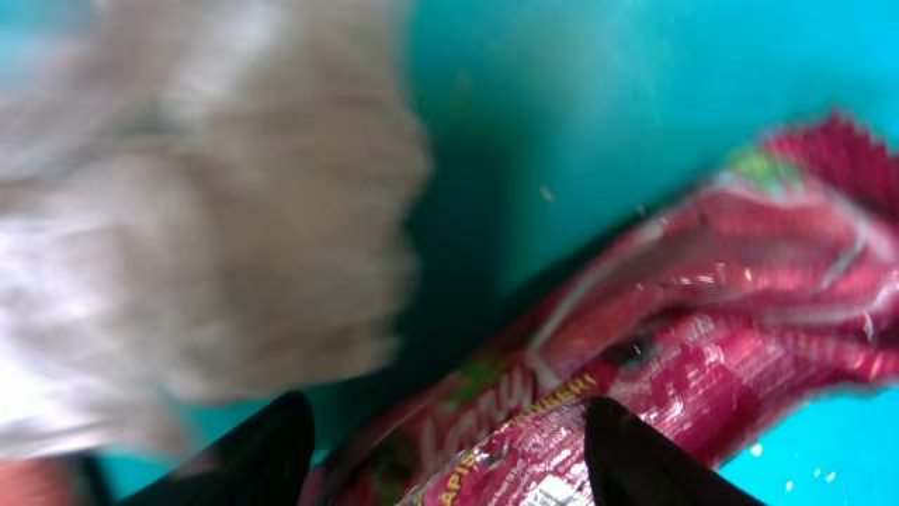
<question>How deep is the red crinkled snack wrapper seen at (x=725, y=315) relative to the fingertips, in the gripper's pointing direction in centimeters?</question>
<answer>1.0 cm</answer>
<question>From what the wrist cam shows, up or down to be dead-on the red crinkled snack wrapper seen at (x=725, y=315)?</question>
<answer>up</answer>
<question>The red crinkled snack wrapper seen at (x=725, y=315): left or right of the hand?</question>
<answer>right</answer>
